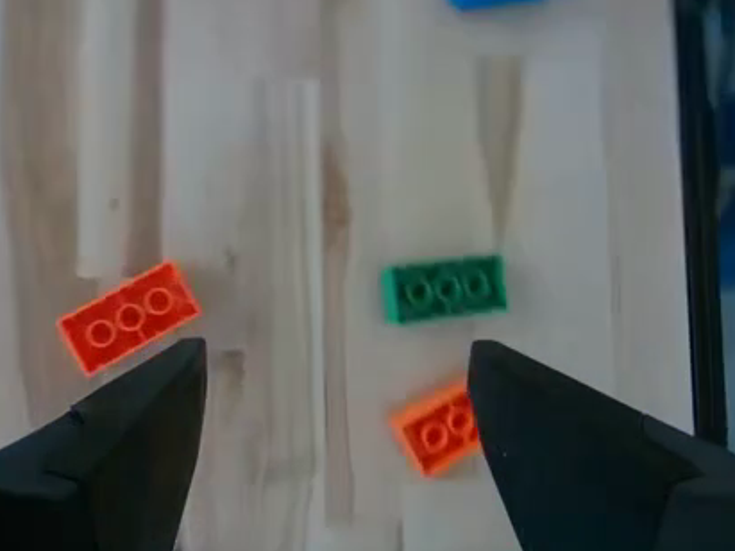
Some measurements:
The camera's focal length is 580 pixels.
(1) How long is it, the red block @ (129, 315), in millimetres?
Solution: About 67 mm.
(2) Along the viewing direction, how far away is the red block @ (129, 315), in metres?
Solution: About 0.296 m.
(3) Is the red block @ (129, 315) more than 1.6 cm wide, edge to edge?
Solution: Yes.
